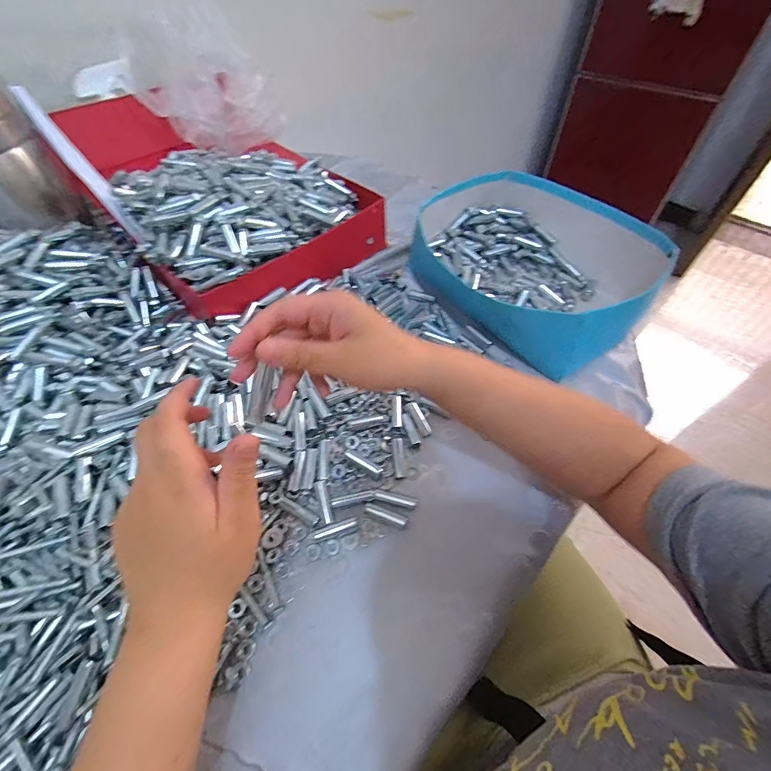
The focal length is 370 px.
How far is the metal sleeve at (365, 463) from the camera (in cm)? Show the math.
Endpoints: (344, 451), (382, 476)
Physical size: about 4.4 cm
Size in pixels = sqrt((382 - 344)^2 + (476 - 451)^2) = 45 px
Depth = focal length * physical size / size in pixels = 370 * 4.4 / 45 = 36.2 cm
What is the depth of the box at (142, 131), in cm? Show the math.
Endpoints: (11, 93), (385, 210)
Physical size: about 57.4 cm
Size in pixels = sqrt((385 - 11)^2 + (210 - 93)^2) = 392 px
Depth = focal length * physical size / size in pixels = 370 * 57.4 / 392 = 54.2 cm
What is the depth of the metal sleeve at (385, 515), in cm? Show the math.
Endpoints: (363, 508), (406, 524)
Physical size: about 4.2 cm
Size in pixels = sqrt((406 - 363)^2 + (524 - 508)^2) = 46 px
Depth = focal length * physical size / size in pixels = 370 * 4.2 / 46 = 33.8 cm
